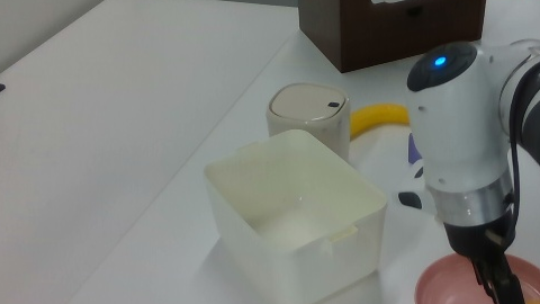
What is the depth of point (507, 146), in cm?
70.6
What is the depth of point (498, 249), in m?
0.744
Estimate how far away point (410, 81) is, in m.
0.666
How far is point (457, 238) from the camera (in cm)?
74.9
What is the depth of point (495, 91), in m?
0.664
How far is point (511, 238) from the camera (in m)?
0.749
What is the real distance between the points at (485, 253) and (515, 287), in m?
0.047
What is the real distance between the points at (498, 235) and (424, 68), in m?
0.207
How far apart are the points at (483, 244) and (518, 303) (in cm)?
7.5
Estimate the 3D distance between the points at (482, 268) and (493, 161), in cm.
15.4
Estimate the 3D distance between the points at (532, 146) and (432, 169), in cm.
10.9
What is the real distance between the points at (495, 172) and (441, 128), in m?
0.082
